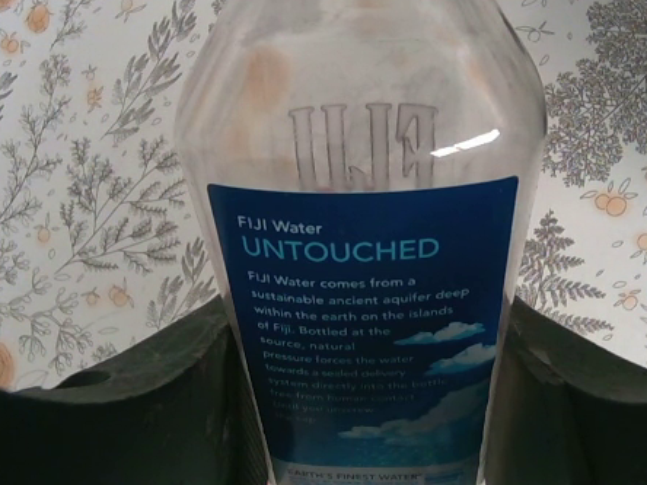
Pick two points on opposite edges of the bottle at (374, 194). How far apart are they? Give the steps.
Real span ≈ 4.8 cm
Opposite edges: (193, 194), (532, 194)
Apparent span = 532 − 193 = 339 px
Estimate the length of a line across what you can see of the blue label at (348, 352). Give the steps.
Real span ≈ 4.0 cm
Opposite edges: (245, 355), (495, 349)
Apparent span = √((495 − 245)² + (355 − 349)²) = 250 px
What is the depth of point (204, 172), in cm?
7.7
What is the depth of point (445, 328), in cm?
8.5
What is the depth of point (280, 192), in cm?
7.3
